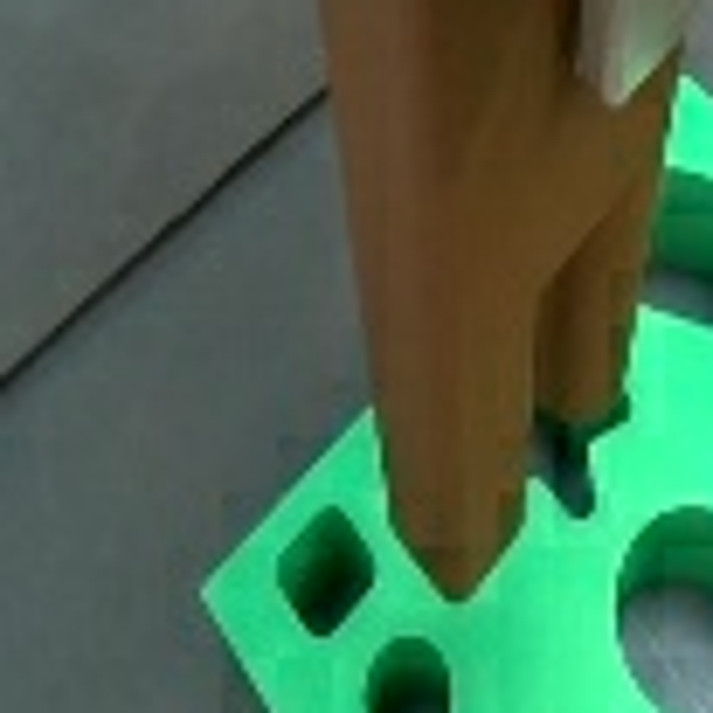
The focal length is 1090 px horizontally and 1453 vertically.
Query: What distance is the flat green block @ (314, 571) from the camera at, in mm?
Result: 382 mm
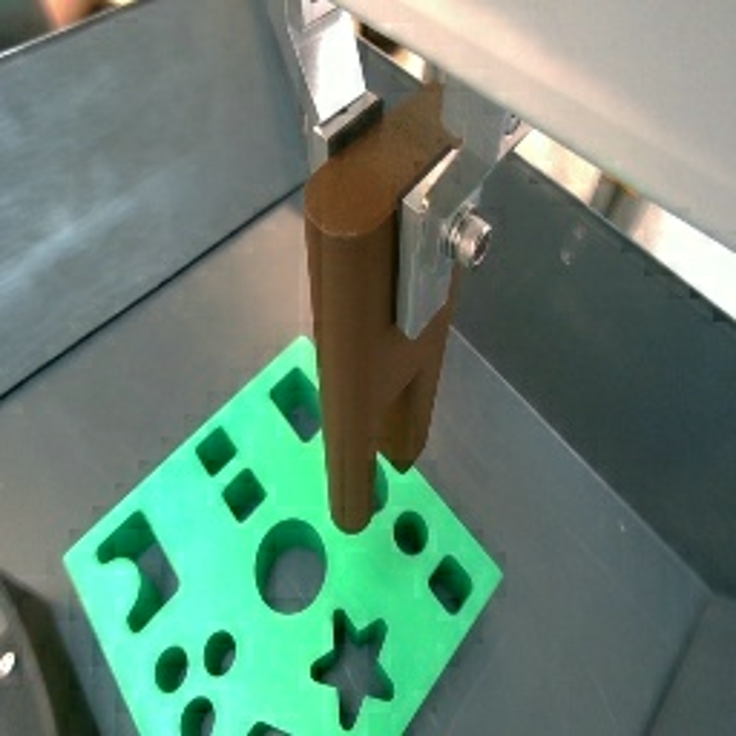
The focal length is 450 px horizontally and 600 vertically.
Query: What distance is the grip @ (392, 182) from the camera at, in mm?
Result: 114 mm
